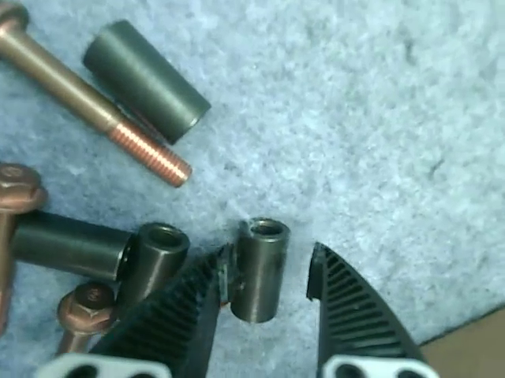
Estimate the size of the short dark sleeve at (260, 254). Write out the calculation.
Actual size ≈ 3.6 cm
Edge pixels: (251, 322), (266, 218)
Size in pixels = √((266 - 251)² + (322 - 218)²) = 105 px
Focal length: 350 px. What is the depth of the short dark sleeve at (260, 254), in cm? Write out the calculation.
Distance = focal length × actual size / size in pixels = 350 × 3.6 / 105 = 12.0 cm
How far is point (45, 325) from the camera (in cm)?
14.3
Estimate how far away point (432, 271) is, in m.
0.141
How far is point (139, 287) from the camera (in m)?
0.121
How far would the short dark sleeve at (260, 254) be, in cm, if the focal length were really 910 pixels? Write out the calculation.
Distance = focal length × actual size / size in pixels = 910 × 3.6 / 105 = 31.2 cm
